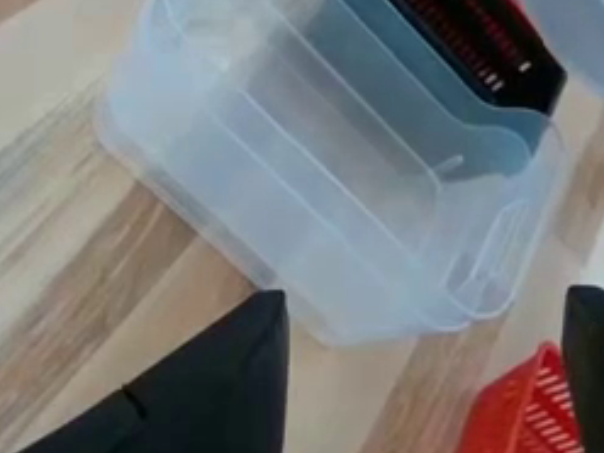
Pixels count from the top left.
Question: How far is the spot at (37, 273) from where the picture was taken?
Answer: 13.3 inches.

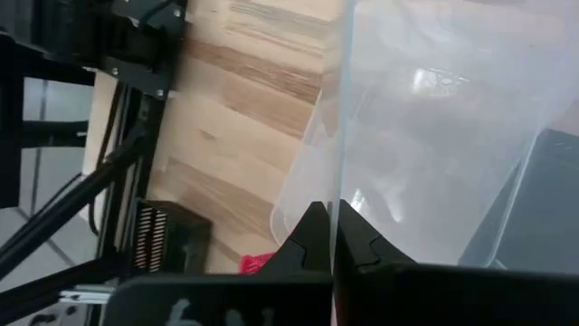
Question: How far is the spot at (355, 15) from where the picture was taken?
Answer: 11.7 inches.

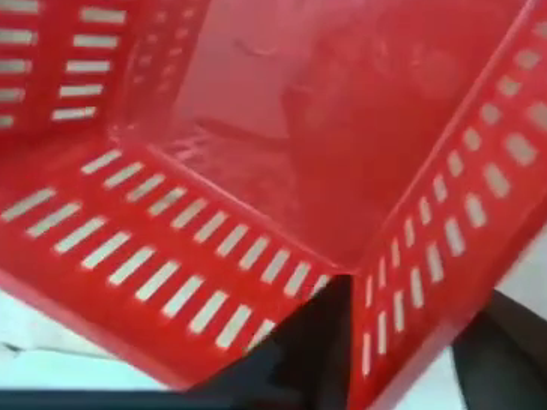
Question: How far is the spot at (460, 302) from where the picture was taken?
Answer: 3.1 inches.

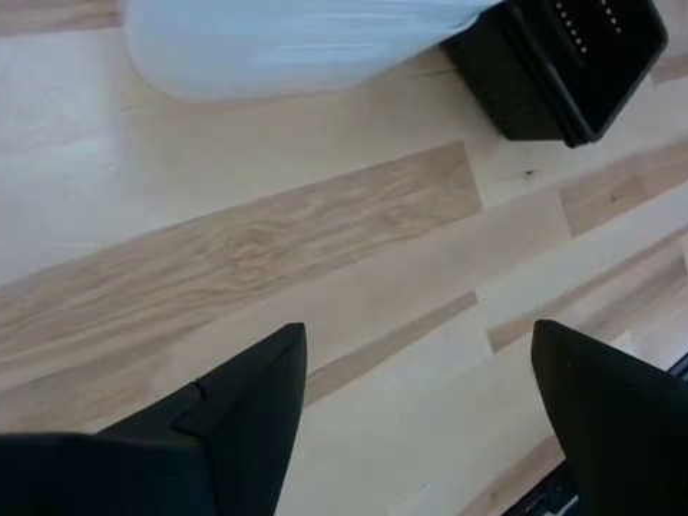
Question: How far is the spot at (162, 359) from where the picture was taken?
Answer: 8.3 inches.

